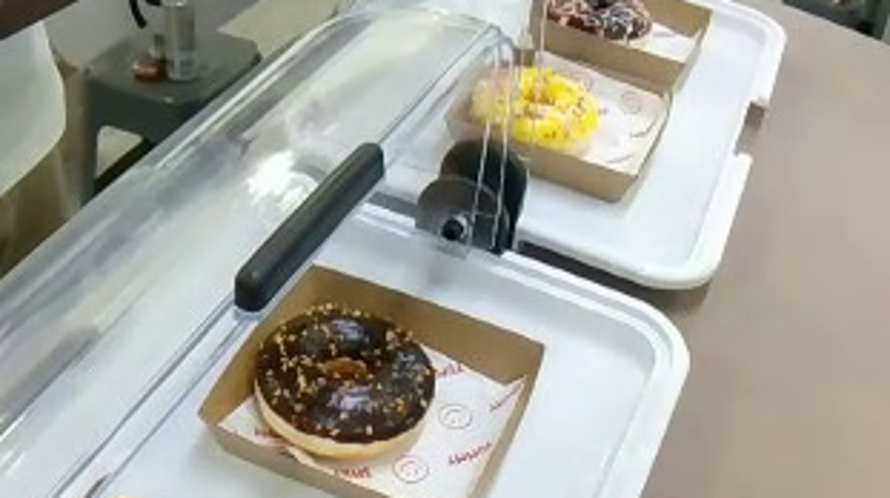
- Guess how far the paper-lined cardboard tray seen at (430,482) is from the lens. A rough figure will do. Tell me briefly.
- Somewhere near 20 inches.
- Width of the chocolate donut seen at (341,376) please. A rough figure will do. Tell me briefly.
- Just about 4 inches.
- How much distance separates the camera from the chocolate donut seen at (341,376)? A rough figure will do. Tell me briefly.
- Around 21 inches.
